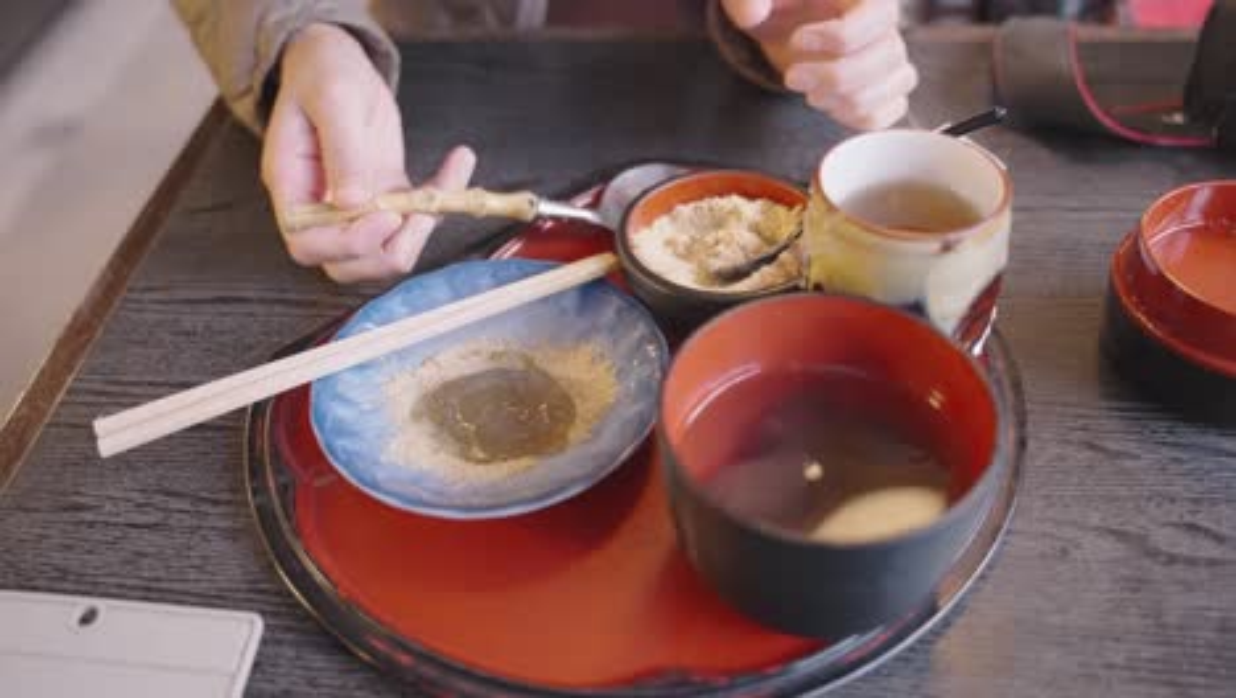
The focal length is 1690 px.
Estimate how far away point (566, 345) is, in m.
0.65
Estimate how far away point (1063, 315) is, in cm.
65.6
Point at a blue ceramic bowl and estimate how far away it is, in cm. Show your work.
Pixel: (518, 329)
Edges: (315, 432), (666, 350)
Size in pixels = √((666 - 315)² + (432 - 350)²) = 360 px
Actual size ≈ 13.0 cm
Distance = focal length × actual size / size in pixels = 1690 × 13.0 / 360 = 61.0 cm
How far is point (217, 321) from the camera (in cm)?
69.2
